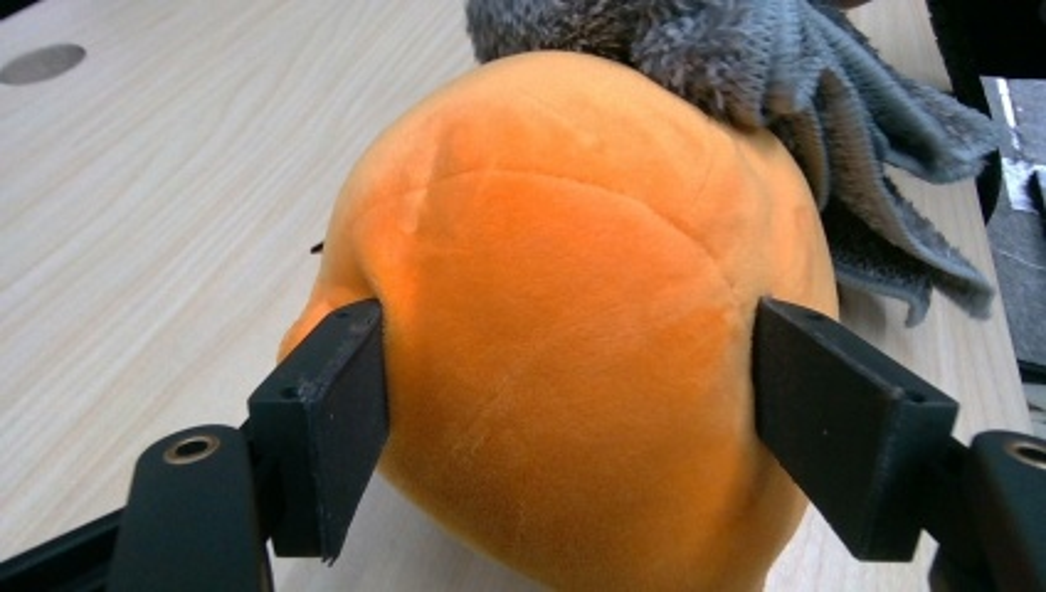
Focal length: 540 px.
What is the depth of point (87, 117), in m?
0.294
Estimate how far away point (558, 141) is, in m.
0.087
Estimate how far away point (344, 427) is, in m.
0.072
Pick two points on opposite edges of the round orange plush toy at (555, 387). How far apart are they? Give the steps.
Real size ≈ 8.4 cm
Edge pixels: (481, 547), (687, 104)
Apparent size = √((687 - 481)² + (547 - 104)²) = 489 px
